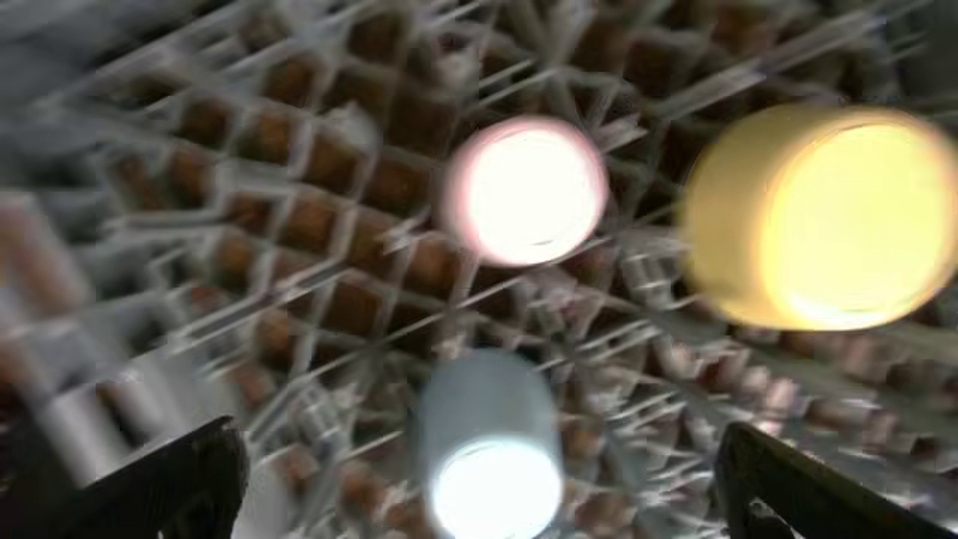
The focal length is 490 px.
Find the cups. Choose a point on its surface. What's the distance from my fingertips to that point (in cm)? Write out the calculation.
Where the fingertips would meet: pixel (473, 446), depth ≈ 9.5 cm
Cups: pixel (527, 190), depth ≈ 19.0 cm
Forward = object depth − fingertip depth = 19.0 − 9.5 = 9.5 cm
Right of the fingertips ≈ 2.1 cm
Down from the fingertips ≈ -6.5 cm
Distance = √(forward² + right² + down²) = √(9.5² + 2.1² + (-6.5)²) = 11.7 cm
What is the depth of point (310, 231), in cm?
29.1
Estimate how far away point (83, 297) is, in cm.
23.4
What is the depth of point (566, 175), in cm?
19.0
